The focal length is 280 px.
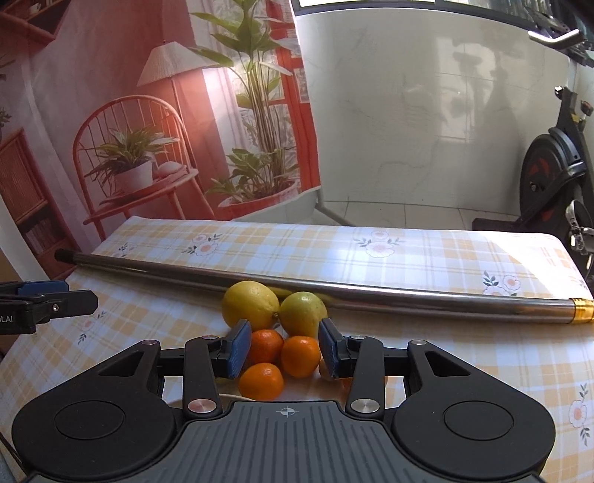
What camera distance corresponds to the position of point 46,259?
2.491ft

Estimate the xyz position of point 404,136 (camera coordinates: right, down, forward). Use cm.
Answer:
(53.6, -55.3, 107.7)

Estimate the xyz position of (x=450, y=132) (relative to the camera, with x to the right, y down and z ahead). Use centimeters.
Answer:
(73.8, -56.5, 98.1)

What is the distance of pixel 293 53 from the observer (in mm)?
812

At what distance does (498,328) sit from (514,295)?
0.202ft

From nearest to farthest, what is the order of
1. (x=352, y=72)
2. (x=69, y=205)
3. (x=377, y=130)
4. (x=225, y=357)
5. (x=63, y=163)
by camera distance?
(x=225, y=357)
(x=63, y=163)
(x=69, y=205)
(x=352, y=72)
(x=377, y=130)

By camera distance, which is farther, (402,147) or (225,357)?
(402,147)

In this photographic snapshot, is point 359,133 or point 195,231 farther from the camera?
point 359,133

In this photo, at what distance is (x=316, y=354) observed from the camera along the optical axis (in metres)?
0.227

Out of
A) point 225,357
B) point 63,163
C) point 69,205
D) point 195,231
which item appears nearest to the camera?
point 225,357

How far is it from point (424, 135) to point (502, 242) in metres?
0.946

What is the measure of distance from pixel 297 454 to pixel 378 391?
0.029 metres

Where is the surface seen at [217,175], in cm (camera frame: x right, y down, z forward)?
(-24.3, -30.6, 95.4)

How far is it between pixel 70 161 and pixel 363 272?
3.042 ft

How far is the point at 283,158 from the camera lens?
3.354ft

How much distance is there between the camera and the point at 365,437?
0.047 m

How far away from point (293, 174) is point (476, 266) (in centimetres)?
88.4

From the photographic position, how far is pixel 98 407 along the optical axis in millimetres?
48

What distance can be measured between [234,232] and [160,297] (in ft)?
0.542

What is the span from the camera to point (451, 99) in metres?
0.883

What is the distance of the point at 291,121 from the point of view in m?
0.958

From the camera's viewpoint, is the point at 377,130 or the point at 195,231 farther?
the point at 377,130

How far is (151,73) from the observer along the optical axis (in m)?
0.652
